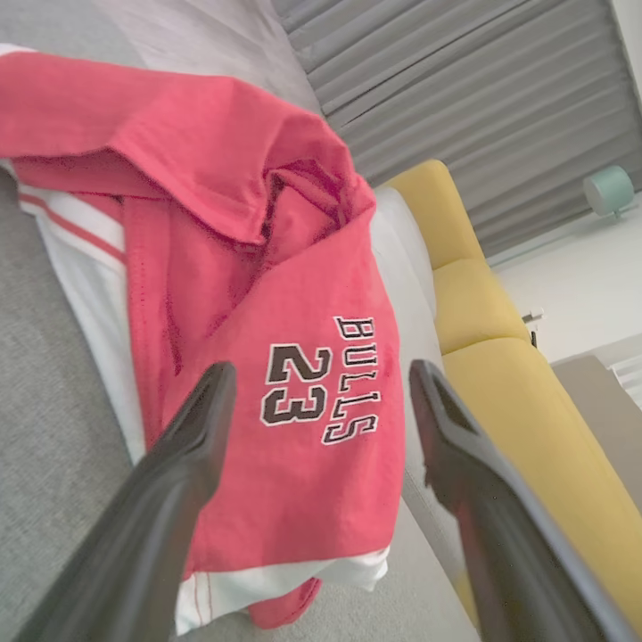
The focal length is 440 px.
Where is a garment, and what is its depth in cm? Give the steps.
Location: (186, 176)
Endpoints: (102, 63), (360, 585)
Apparent size = √((360 - 102)² + (585 - 63)²) = 582 px
Real size ≈ 23.0 cm
Distance = focal length · real size / apparent size = 440 · 23.0 / 582 = 17.4 cm
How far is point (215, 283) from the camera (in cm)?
18.3
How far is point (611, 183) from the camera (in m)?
2.697
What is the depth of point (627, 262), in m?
2.339
